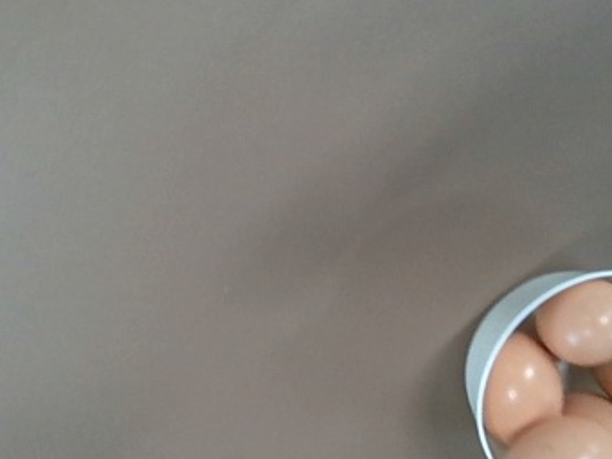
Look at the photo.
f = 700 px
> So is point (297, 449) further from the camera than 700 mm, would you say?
No
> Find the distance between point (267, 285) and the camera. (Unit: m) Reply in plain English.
In this image, the depth of point (267, 285) is roughly 0.334 m.
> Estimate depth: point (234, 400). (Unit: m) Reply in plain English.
Looking through the camera, point (234, 400) is about 0.342 m away.
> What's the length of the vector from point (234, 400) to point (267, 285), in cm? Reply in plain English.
A string stretched from point (234, 400) to point (267, 285) would measure 6.1 cm.
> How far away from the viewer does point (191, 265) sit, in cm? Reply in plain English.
In camera coordinates, point (191, 265) has a depth of 32.6 cm.
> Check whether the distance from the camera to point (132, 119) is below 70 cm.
Yes
